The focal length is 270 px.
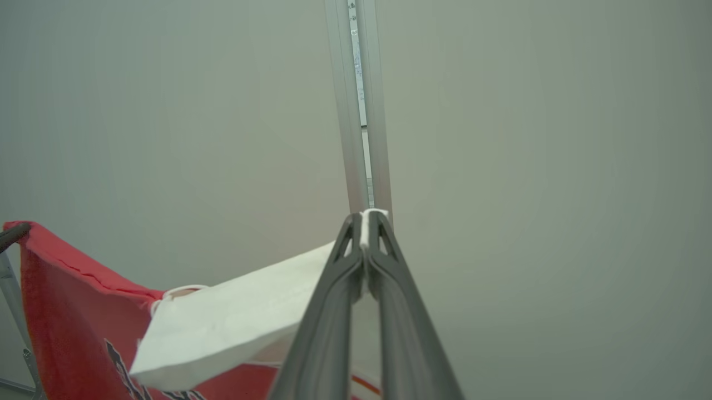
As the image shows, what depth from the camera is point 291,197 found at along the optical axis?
43.3cm

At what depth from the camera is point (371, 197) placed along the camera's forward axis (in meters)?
0.43
